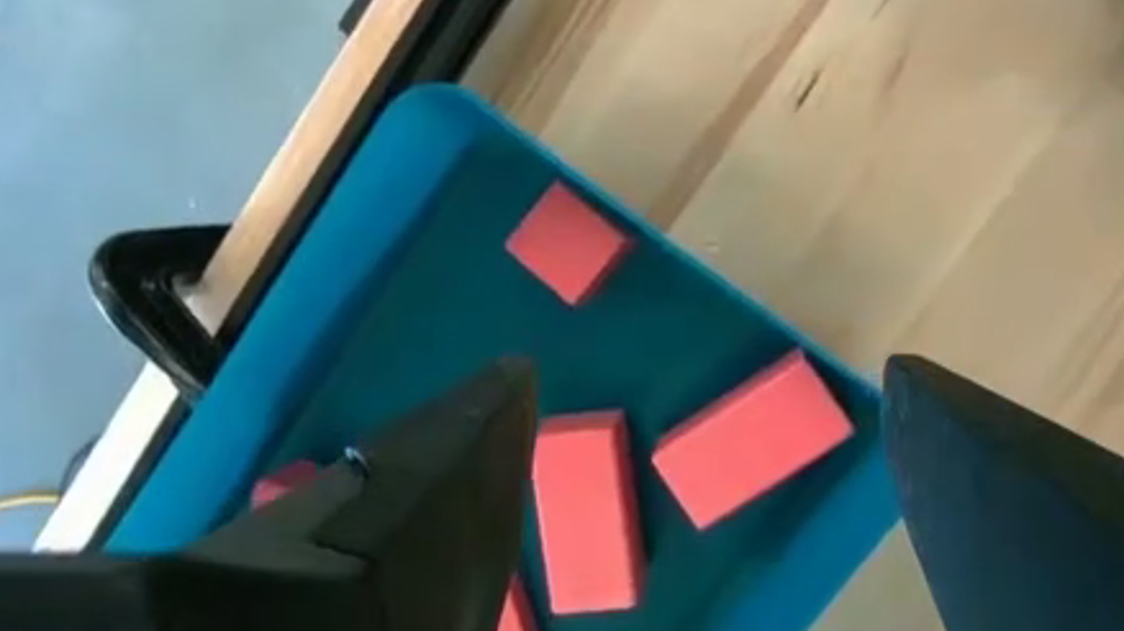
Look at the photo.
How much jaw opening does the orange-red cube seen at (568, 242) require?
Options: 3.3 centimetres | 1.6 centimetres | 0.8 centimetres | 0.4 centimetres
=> 3.3 centimetres
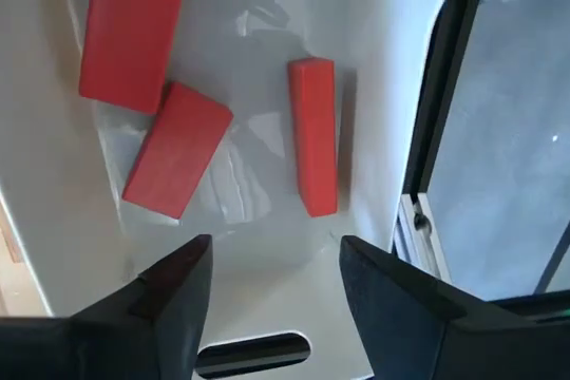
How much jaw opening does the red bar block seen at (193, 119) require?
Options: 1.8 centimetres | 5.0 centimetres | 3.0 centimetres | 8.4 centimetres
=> 3.0 centimetres
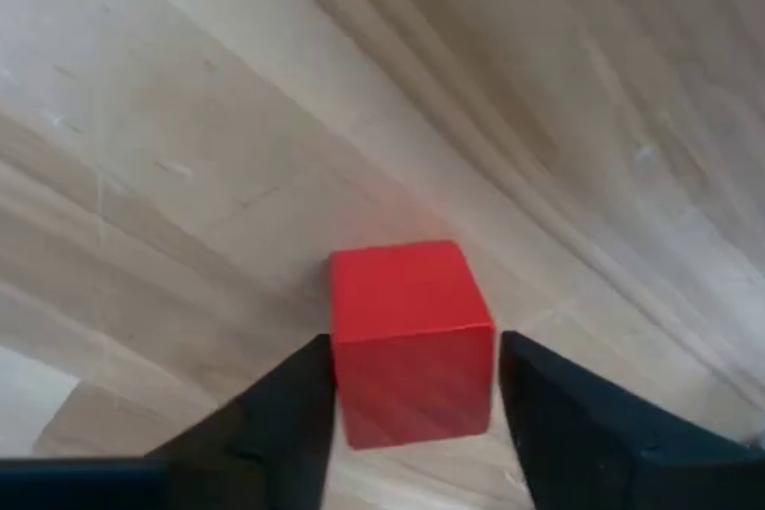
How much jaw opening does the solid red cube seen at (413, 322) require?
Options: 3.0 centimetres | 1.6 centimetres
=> 3.0 centimetres
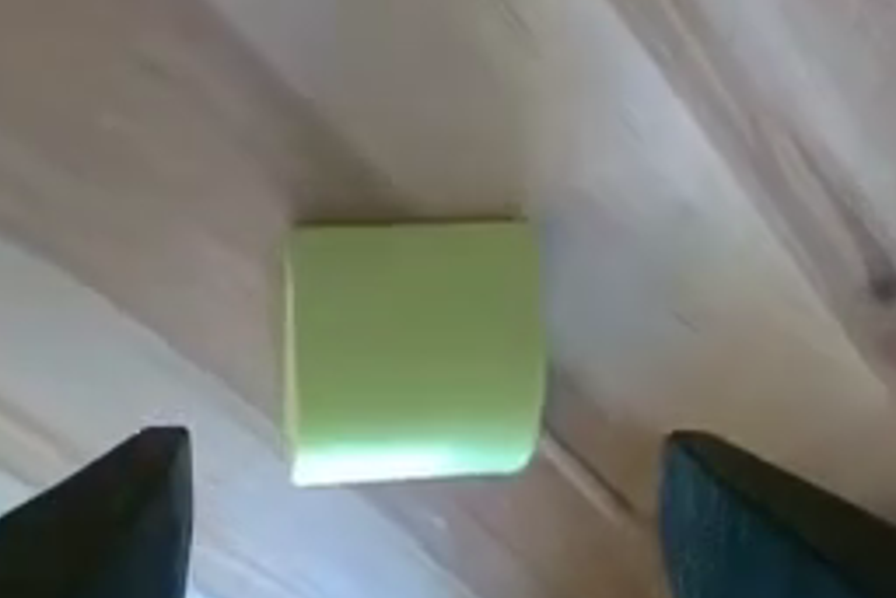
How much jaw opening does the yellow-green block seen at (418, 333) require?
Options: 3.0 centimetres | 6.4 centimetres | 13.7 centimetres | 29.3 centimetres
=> 3.0 centimetres
